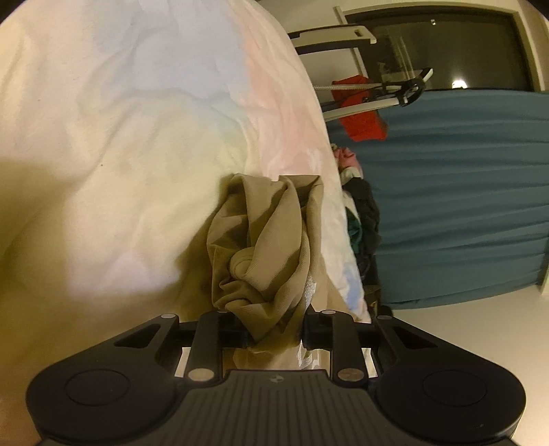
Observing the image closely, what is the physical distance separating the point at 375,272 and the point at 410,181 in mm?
780

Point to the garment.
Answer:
(264, 240)

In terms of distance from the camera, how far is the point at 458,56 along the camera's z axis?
3.617ft

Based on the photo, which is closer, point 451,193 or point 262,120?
point 262,120

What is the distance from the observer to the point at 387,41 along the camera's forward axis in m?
1.235

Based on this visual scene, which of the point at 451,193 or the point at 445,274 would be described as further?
the point at 445,274

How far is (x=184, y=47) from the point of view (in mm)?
163

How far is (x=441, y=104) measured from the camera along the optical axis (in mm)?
1186

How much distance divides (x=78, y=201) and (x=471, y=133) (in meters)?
1.891

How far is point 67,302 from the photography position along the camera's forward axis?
0.271ft

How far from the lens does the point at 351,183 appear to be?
4.296ft

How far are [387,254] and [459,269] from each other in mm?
677

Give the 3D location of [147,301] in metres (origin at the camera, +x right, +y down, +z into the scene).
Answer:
(-0.073, 0.034, 0.126)

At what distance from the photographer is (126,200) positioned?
119mm

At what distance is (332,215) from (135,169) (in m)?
0.510

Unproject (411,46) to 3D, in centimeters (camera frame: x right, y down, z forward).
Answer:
(91.2, -131.7, 120.1)

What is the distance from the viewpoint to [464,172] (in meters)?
1.372

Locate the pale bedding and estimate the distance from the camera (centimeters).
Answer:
(103, 137), 10.4 centimeters

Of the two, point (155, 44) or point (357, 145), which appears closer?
point (155, 44)
